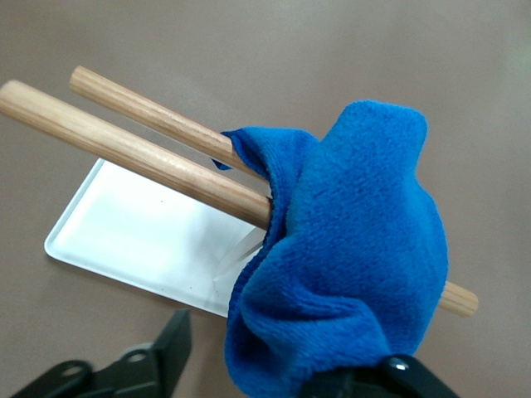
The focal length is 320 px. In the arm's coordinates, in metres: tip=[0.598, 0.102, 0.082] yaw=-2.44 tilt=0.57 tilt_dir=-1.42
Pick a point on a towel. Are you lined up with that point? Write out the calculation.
Towel: at (340, 290)
Going straight down, the gripper lands at: (247, 324)
Offset right in the image ≈ 0.011 m
Offset up in the image ≈ 0.007 m
Image right, in the arm's axes = (cos(yaw), sin(yaw)) = (cos(-2.44), sin(-2.44)) = (-0.764, -0.645)
Image up, in the arm's axes = (-sin(yaw), cos(yaw)) = (0.645, -0.764)
Move = offset right * image right + offset up * image up = 0.011 * (-0.764, -0.645) + 0.007 * (0.645, -0.764) = (-0.004, -0.012) m
Goal = tip + move = (0.598, 0.102) + (-0.004, -0.012) = (0.594, 0.090) m
Length of the move = sqrt((-0.004)^2 + (-0.012)^2) = 0.013 m
Lined up (within 0.02 m)? 0.013 < 0.02, so yes
